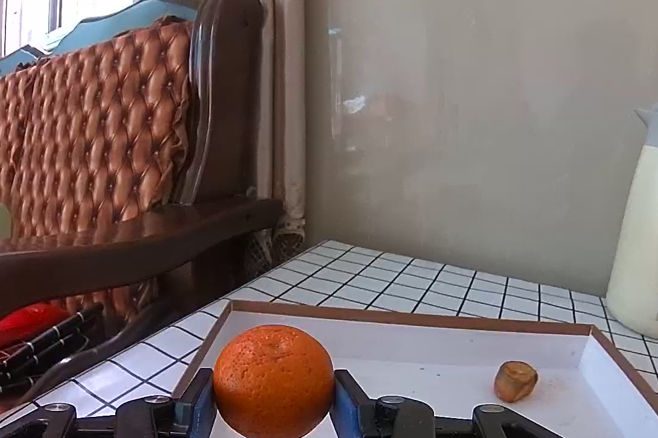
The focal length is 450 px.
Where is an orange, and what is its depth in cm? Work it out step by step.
Pixel: (273, 373)
Endpoints: (214, 388), (333, 378)
Apparent span = sqrt((333 - 214)^2 + (388 - 378)^2) = 119 px
Real span ≈ 3.5 cm
Depth = focal length * real span / apparent span = 450 * 3.5 / 119 = 13.2 cm
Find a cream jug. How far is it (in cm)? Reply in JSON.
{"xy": [655, 275], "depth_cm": 36.3}
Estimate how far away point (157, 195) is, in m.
0.593
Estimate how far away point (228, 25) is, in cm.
56.5
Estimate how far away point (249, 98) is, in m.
0.641
